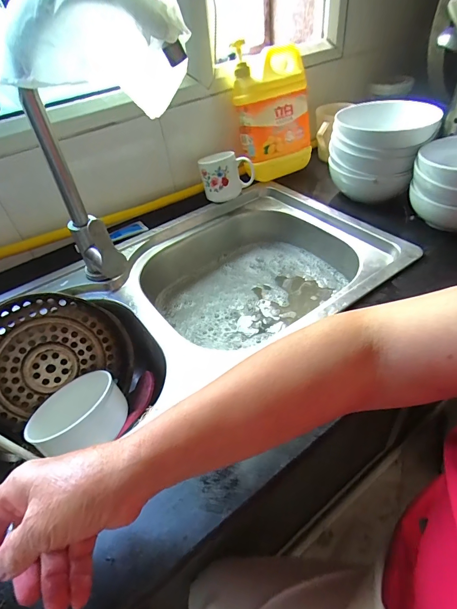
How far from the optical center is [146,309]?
51.4 centimetres

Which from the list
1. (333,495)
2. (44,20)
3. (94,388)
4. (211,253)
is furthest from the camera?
(333,495)

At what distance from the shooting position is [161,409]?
1.285 feet

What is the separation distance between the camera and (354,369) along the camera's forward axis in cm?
25.4

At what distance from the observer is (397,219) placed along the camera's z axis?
608 mm

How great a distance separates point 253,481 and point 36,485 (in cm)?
18.2

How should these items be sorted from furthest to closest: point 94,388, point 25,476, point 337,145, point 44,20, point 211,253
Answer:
1. point 211,253
2. point 337,145
3. point 94,388
4. point 44,20
5. point 25,476

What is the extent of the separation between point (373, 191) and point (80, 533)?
0.632 meters

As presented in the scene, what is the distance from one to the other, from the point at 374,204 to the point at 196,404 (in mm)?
555

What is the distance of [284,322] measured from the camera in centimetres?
55.8

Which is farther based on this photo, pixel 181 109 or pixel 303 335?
pixel 181 109

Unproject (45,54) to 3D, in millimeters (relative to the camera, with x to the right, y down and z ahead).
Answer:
(-181, -248, 342)

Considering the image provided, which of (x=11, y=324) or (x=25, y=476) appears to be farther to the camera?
(x=11, y=324)

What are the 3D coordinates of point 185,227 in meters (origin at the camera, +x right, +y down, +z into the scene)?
(-0.083, -0.149, 0.665)

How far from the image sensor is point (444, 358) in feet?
0.727

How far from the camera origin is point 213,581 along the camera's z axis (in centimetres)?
46.0

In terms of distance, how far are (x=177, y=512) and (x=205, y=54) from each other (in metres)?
0.677

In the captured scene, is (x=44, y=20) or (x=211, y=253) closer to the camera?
(x=44, y=20)

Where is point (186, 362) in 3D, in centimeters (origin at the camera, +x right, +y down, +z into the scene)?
(-5.3, 7.2, 43.2)

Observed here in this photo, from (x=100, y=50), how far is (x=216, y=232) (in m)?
0.352

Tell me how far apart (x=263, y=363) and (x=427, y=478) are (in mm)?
954

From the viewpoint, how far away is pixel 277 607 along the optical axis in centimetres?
41.2

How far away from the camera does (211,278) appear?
0.685 metres
